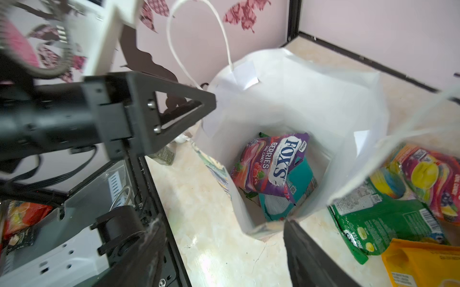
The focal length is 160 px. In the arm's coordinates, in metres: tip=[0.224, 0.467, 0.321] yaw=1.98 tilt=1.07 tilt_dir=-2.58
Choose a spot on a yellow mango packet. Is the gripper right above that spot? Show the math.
Yellow mango packet: at (412, 265)
Going straight down, the gripper lands at: (259, 242)
Error right in the picture ~ 0.214 m
Error up in the picture ~ -0.030 m
Picture right, in the arm's axes = (cos(yaw), sin(yaw)) = (cos(1.98), sin(1.98)) = (-0.398, 0.917)
Picture up, in the arm's axes = (-sin(yaw), cos(yaw)) = (-0.917, -0.398)
Move = error right * picture right + error up * picture up = 0.214 * (-0.398, 0.917) + (-0.030) * (-0.917, -0.398) = (-0.058, 0.208) m
Goal = tip + move = (0.224, 0.467) + (-0.058, 0.208) = (0.166, 0.675) m
Length of the move = sqrt((-0.058)**2 + 0.208**2) = 0.216 m
Lined up (within 0.02 m)? 0.216 >= 0.02, so no
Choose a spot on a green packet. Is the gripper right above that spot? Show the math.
Green packet: at (374, 218)
Going straight down, the gripper lands at: (259, 242)
Error right in the picture ~ 0.208 m
Error up in the picture ~ 0.030 m
Picture right, in the arm's axes = (cos(yaw), sin(yaw)) = (cos(1.98), sin(1.98)) = (-0.398, 0.917)
Picture up, in the arm's axes = (-sin(yaw), cos(yaw)) = (-0.917, -0.398)
Move = error right * picture right + error up * picture up = 0.208 * (-0.398, 0.917) + 0.030 * (-0.917, -0.398) = (-0.110, 0.179) m
Goal = tip + move = (0.224, 0.467) + (-0.110, 0.179) = (0.114, 0.646) m
Length of the move = sqrt((-0.110)**2 + 0.179**2) = 0.210 m
Lined up (within 0.02 m)? 0.210 >= 0.02, so no
